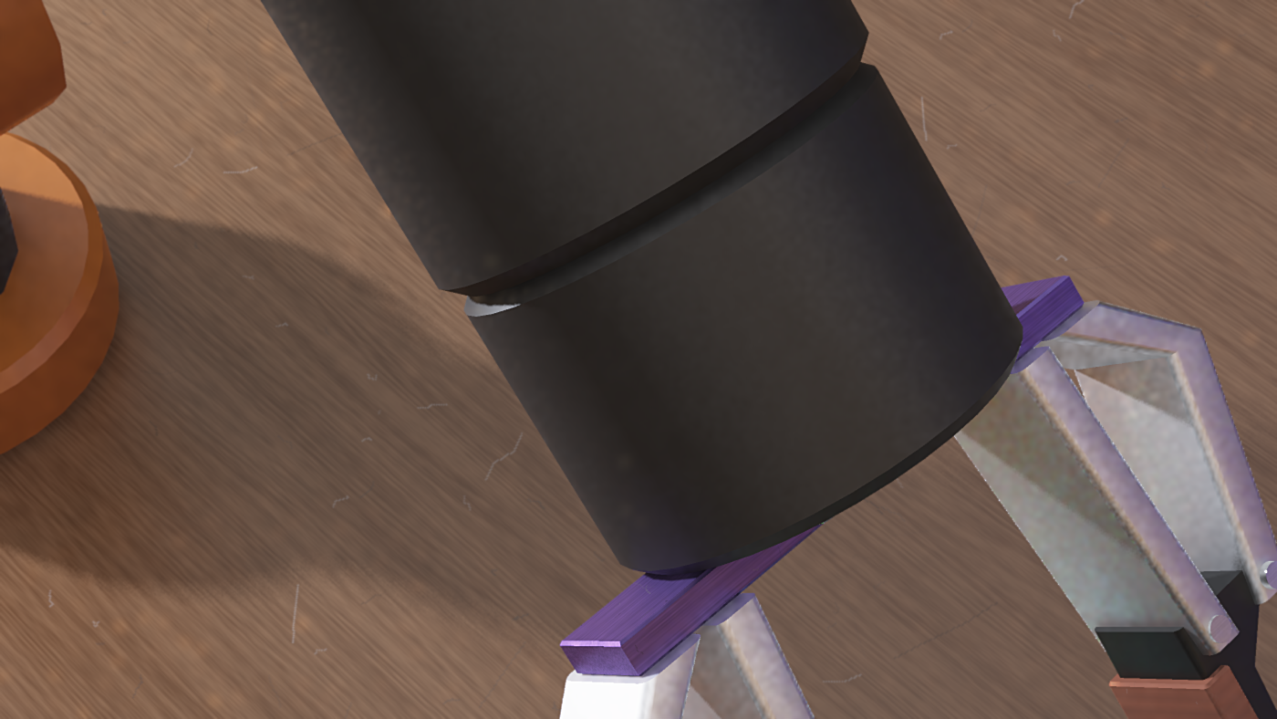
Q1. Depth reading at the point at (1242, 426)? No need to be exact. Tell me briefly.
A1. It's 31 in away.

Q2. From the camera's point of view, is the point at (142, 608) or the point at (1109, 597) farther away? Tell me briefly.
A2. The point at (142, 608) is deeper.

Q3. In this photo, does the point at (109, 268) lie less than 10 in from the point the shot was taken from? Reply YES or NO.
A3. NO

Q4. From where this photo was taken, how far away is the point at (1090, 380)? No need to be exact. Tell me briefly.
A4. Roughly 16 in from the viewpoint.

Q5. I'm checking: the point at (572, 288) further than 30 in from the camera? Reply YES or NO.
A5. NO

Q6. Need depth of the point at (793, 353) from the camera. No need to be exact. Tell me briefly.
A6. I'd say 13 in.

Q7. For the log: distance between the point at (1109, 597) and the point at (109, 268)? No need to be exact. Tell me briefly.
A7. About 19 in apart.

